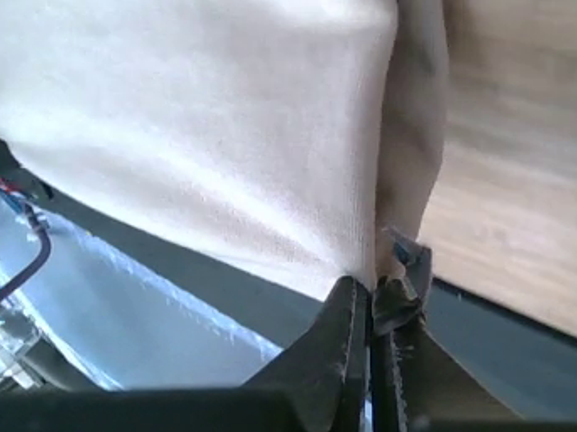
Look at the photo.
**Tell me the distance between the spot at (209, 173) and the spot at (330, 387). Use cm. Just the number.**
12.4

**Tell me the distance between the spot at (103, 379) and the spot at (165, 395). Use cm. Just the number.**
89.6

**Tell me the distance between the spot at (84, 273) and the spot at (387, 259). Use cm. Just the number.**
46.1

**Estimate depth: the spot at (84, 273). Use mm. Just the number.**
561

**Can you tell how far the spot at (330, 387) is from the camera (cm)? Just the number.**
8.3

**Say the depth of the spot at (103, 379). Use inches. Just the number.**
34.7

